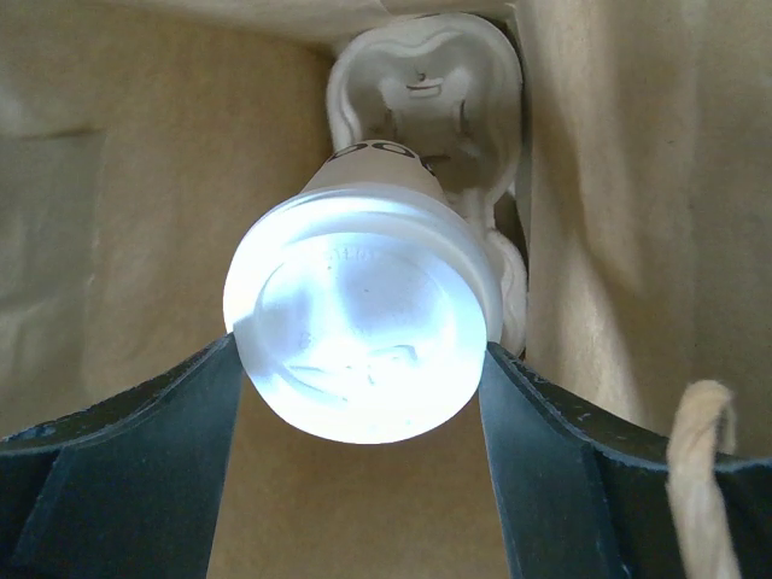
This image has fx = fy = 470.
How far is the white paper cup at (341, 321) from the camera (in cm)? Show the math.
Physical size ≈ 7.9 cm
Edges: (253, 382), (471, 231)
Size in pixels = sqrt((471 - 253)^2 + (382 - 231)^2) = 265 px
Depth = focal length * physical size / size in pixels = 470 * 7.9 / 265 = 14.0 cm
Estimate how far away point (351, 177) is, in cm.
13.5
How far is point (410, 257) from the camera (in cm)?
12.8
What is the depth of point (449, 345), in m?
0.140
